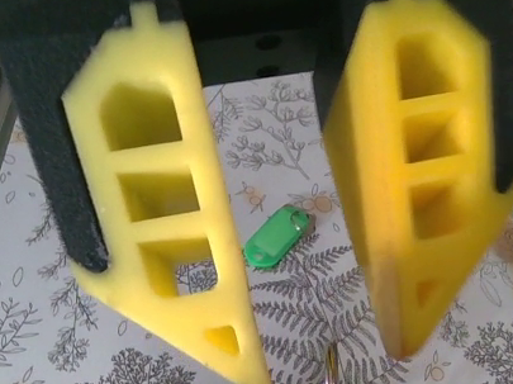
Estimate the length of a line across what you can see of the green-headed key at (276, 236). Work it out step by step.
Actual span ≈ 2.3 cm
Endpoints: (263, 224), (291, 250)
Span in the image = √((291 - 263)² + (250 - 224)²) = 38 px
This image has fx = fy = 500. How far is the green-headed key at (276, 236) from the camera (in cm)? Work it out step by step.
Distance from the camera = focal length · actual span / span in the image = 500 · 2.3 / 38 = 30.3 cm
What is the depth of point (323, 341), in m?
0.264
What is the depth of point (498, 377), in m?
0.269
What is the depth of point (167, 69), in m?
0.071
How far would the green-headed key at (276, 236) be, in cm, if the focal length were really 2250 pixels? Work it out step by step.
Distance from the camera = focal length · actual span / span in the image = 2250 · 2.3 / 38 = 136.2 cm
